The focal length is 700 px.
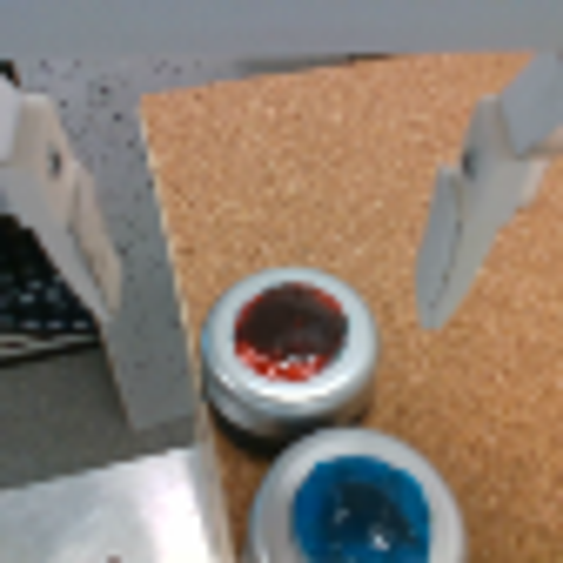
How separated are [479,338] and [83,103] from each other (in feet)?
2.992

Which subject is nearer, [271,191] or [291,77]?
[271,191]

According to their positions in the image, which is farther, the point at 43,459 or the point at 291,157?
the point at 43,459

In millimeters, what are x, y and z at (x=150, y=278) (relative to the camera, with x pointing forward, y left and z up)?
(1386, 270, 8)

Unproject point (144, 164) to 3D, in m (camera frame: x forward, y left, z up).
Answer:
(1.190, 0.243, 0.200)

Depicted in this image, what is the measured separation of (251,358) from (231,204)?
4.93 inches

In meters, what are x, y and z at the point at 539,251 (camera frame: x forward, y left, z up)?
(0.335, -0.118, 0.015)

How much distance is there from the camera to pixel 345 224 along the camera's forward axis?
34.7cm

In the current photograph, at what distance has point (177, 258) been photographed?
0.333 metres

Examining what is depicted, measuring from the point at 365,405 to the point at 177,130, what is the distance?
0.668ft

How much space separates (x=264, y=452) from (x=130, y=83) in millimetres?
926

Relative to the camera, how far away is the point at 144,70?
3.537ft

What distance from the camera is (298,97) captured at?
0.412 meters

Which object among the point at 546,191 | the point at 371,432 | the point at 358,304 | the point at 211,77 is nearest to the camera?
the point at 371,432

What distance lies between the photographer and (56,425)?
1.776 m

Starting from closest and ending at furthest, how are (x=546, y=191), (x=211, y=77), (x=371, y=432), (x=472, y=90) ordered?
(x=371, y=432)
(x=546, y=191)
(x=472, y=90)
(x=211, y=77)

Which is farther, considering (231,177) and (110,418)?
(110,418)

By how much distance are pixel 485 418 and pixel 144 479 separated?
51.7 cm

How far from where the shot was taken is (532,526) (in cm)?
25.1

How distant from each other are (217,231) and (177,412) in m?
1.457

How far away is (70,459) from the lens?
67.57 inches

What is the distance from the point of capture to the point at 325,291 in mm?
267

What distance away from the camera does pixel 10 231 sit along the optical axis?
169.4 cm
